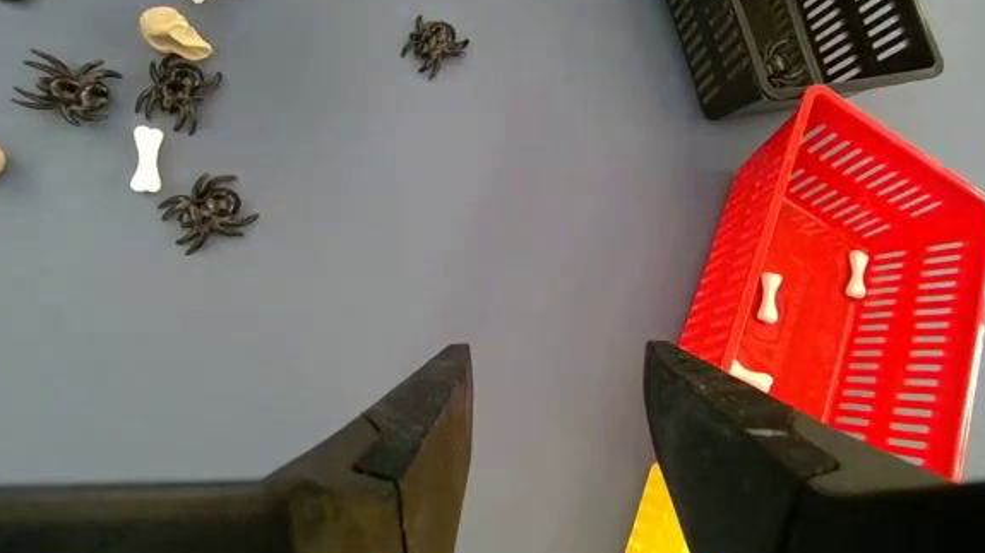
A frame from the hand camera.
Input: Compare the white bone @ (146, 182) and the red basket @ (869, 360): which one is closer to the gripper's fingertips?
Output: white bone
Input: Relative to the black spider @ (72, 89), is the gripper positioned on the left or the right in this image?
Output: right
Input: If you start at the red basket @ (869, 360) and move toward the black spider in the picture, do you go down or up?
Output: up
